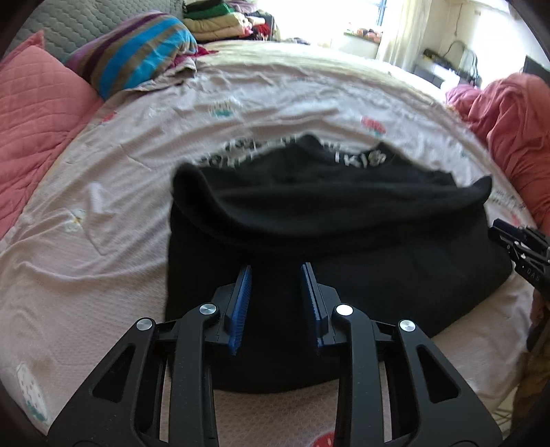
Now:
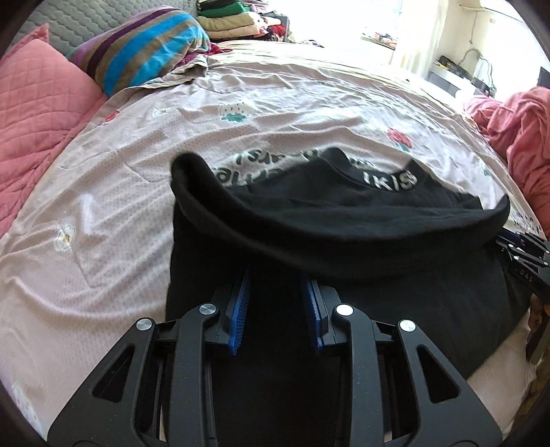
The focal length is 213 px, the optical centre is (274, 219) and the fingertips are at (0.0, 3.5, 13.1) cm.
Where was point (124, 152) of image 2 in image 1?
[127, 146]
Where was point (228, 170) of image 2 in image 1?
[219, 156]
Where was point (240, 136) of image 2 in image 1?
[228, 128]
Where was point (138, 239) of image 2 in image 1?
[145, 212]
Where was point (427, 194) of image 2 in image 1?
[396, 171]
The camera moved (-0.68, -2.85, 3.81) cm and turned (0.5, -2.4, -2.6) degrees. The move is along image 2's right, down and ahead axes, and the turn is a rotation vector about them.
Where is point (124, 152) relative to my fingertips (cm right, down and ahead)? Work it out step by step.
Match in image 1: (127, 146)
Lens distortion: too large to triangulate
Depth by eye ≈ 21.9 cm
Right of the camera ≈ -19.9 cm
Down from the camera ≈ -8.9 cm
From the fingertips = (right, down, depth) - fingertips = (-19.9, -8.9, 21.9) - (0.0, 3.5, 13.1) = (-19.9, -12.4, 8.8) cm
Between the fingers? no
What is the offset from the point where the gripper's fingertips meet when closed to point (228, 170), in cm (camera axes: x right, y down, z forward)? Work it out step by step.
Match in image 1: (219, 156)
Lens distortion: too large to triangulate
Depth by eye ≈ 21.2 cm
Right of the camera ≈ -4.8 cm
Down from the camera ≈ -5.0 cm
From the fingertips = (right, down, depth) - fingertips = (-4.8, -5.0, 21.2) - (0.0, 3.5, 13.1) = (-4.8, -8.5, 8.1) cm
Between the fingers? no
